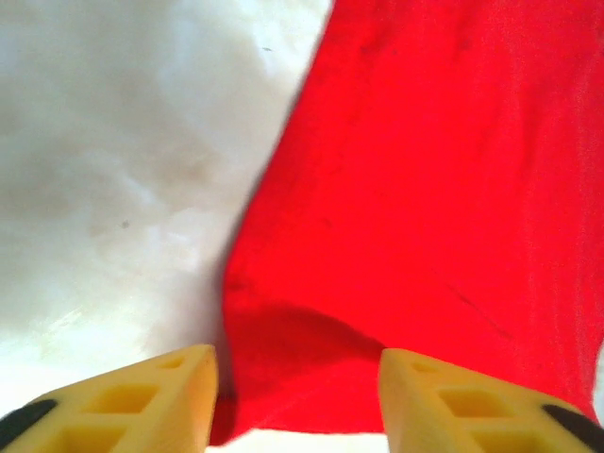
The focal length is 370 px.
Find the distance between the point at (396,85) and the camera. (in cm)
20.4 cm.
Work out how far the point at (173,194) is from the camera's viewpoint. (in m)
0.141 m.
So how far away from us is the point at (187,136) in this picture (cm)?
14.2 cm.
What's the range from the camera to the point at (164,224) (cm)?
14.0 cm.
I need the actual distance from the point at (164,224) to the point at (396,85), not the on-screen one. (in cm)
14.6 cm.
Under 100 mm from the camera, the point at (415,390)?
Yes.
